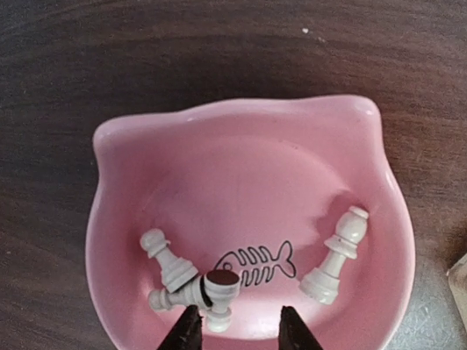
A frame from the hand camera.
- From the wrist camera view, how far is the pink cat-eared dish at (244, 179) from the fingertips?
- 59 millimetres
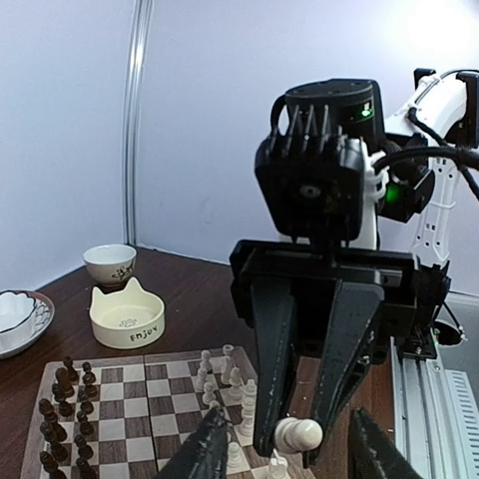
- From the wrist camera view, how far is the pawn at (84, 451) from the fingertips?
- 286 millimetres
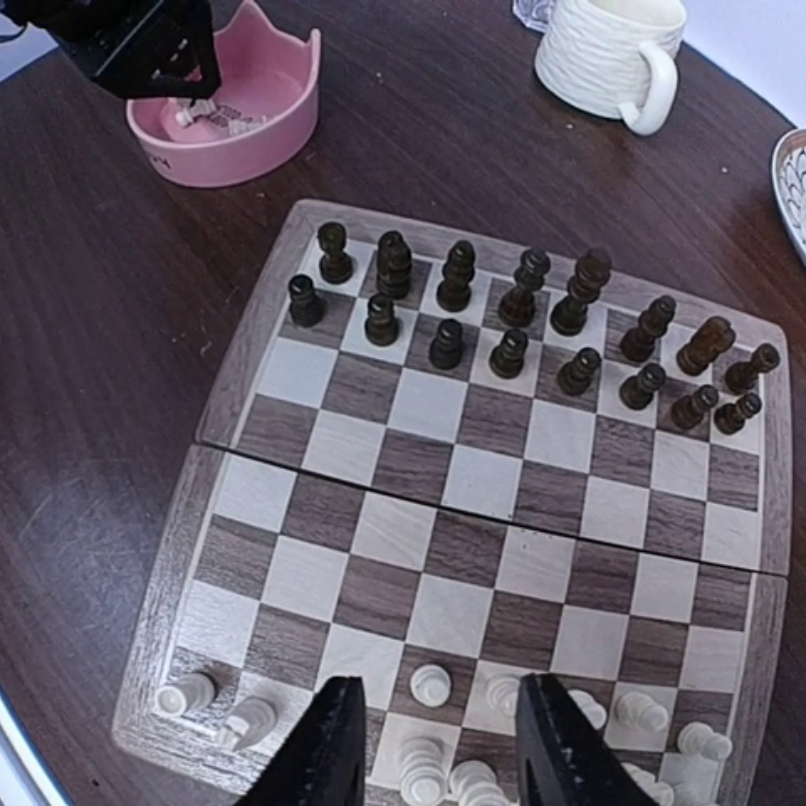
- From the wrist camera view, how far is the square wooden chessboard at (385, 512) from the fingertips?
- 144 millimetres
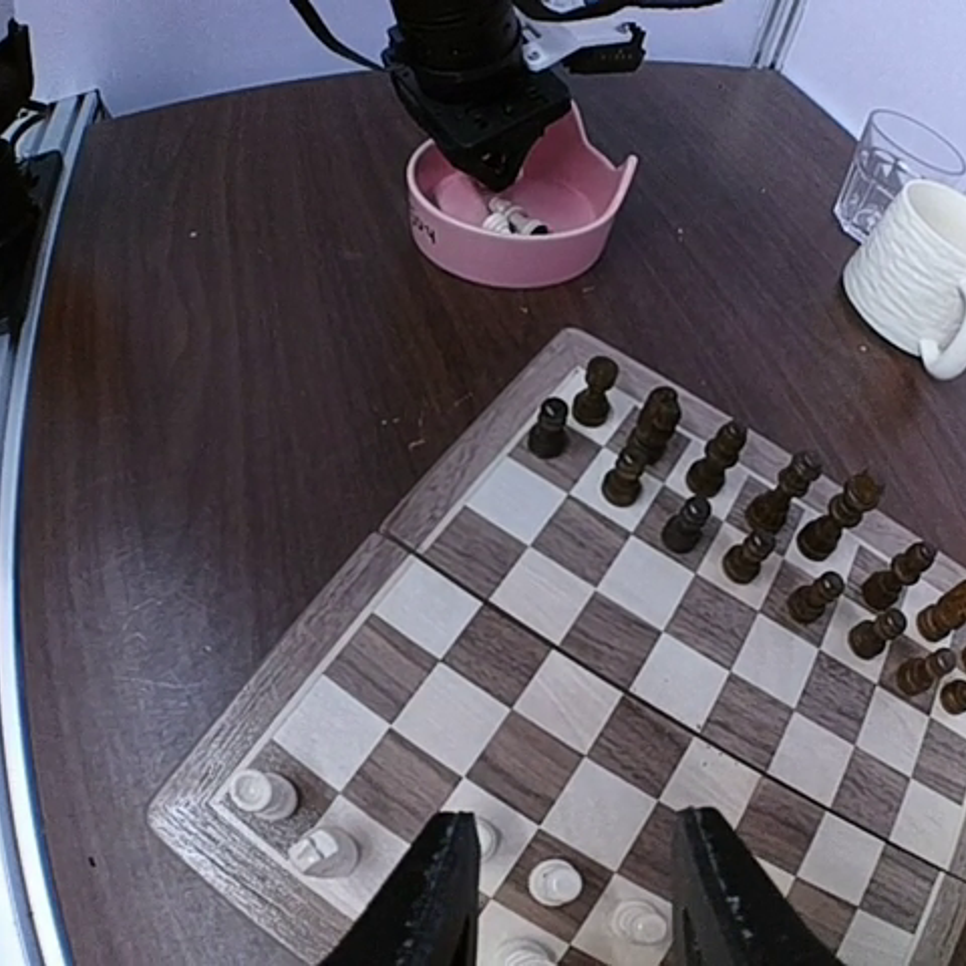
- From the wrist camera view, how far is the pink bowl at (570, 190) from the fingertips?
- 408 millimetres
